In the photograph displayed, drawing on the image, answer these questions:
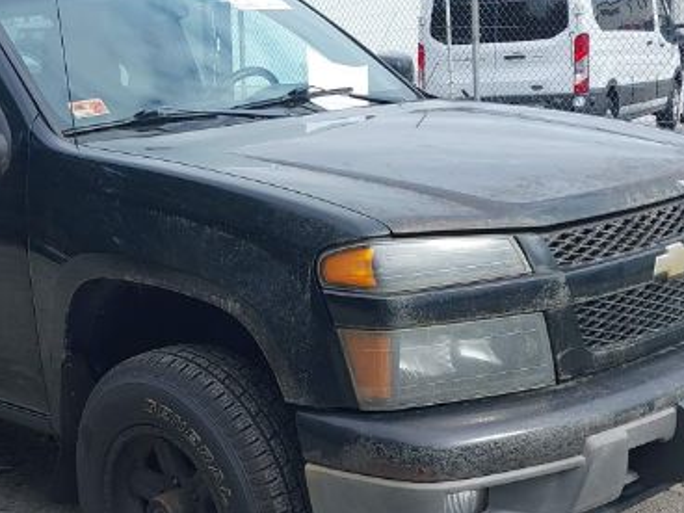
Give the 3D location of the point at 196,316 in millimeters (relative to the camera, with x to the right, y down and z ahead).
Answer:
(-400, 165, 3555)

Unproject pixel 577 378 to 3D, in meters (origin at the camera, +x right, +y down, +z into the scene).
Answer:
(0.56, 0.29, 3.17)

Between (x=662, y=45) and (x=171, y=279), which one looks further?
(x=662, y=45)

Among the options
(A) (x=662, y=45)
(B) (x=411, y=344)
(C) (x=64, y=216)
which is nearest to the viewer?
(B) (x=411, y=344)

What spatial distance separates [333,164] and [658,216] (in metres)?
0.84

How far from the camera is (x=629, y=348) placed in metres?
3.30

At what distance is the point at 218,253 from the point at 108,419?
0.61 meters

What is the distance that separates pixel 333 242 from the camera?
296 cm

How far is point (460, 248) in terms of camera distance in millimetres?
3013

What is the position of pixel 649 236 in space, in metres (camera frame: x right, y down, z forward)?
(0.77, -0.05, 3.39)

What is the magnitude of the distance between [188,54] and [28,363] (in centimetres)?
115

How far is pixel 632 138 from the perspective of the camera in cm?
390

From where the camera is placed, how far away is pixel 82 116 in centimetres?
385

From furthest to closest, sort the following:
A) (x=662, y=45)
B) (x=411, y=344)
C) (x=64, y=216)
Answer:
(x=662, y=45) > (x=64, y=216) > (x=411, y=344)

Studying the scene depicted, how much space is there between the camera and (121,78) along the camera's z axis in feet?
13.3

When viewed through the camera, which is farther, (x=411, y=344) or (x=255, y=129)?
(x=255, y=129)

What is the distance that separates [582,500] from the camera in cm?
306

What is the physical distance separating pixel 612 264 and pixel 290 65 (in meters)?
1.67

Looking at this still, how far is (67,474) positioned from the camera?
3896 mm

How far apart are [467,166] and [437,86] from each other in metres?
10.9

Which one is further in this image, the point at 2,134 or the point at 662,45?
the point at 662,45

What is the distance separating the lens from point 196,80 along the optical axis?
421 centimetres

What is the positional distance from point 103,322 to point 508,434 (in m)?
1.29
